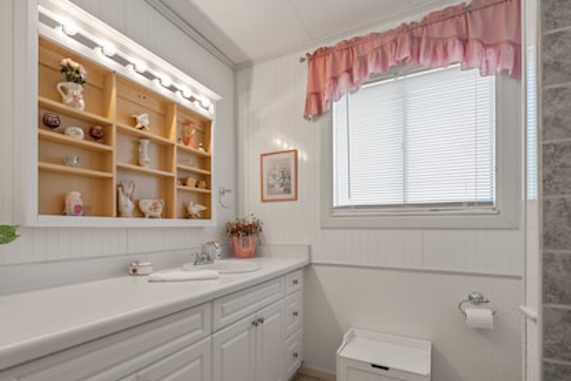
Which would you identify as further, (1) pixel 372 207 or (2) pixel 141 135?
(1) pixel 372 207

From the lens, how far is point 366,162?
2321mm

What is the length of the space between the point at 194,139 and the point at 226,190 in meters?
0.51

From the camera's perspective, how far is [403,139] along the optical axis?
224 cm

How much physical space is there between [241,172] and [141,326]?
73.2 inches

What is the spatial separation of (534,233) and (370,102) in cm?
163

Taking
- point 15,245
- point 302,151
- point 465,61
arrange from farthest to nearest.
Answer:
point 302,151
point 465,61
point 15,245

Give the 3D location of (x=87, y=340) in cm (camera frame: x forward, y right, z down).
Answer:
(70, -53, 40)

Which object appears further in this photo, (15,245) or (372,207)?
(372,207)

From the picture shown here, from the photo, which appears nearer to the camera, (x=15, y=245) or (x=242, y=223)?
(x=15, y=245)

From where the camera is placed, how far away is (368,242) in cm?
221

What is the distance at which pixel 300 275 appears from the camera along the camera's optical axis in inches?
88.3

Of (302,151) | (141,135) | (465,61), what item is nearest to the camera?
(141,135)

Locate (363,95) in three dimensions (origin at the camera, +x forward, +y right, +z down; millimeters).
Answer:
(2376, 521, -662)

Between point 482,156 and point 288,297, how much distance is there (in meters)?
1.45

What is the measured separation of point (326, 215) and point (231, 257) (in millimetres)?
818

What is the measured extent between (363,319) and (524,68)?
1.68 metres

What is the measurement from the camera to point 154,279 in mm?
1337

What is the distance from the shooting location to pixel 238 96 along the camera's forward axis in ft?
8.89

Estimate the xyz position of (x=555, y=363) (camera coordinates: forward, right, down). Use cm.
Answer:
(79, 62, 42)

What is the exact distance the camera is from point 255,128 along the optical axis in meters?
2.63

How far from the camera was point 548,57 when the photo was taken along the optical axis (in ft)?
2.81

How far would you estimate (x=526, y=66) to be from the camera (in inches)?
39.3
